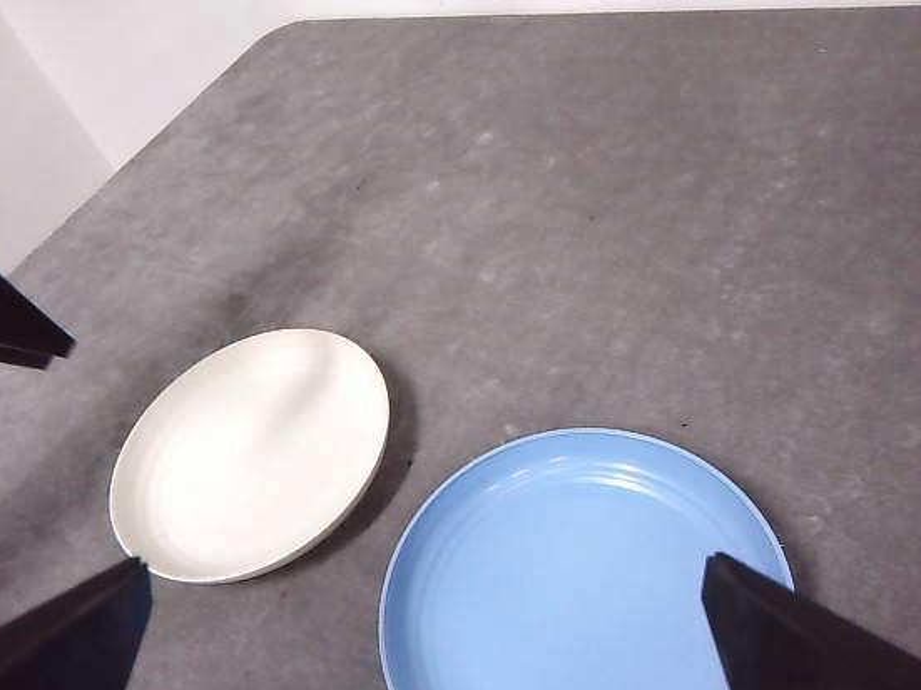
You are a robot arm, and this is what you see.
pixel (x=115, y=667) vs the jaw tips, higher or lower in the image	lower
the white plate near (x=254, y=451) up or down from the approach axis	down
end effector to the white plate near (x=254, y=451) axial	14.5in
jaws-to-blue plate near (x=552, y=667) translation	2.4in to the right; 7.3in down; 7.6in forward
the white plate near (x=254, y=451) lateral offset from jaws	4.7in to the left
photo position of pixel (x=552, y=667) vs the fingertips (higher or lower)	lower
